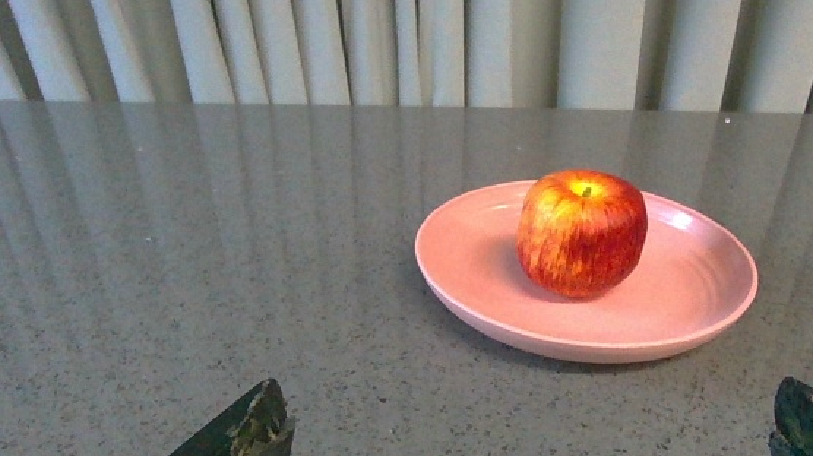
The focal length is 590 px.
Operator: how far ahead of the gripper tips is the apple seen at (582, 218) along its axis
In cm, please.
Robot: 18.9 centimeters
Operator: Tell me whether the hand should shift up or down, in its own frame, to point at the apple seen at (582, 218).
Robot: down
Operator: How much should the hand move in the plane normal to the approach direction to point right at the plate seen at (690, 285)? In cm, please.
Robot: 12.3 centimeters right and 11.3 centimeters down
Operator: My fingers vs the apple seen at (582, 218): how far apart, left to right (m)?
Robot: 0.049 meters right
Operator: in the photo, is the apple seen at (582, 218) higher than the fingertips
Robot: yes
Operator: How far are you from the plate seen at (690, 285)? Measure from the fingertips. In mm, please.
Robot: 271 millimeters
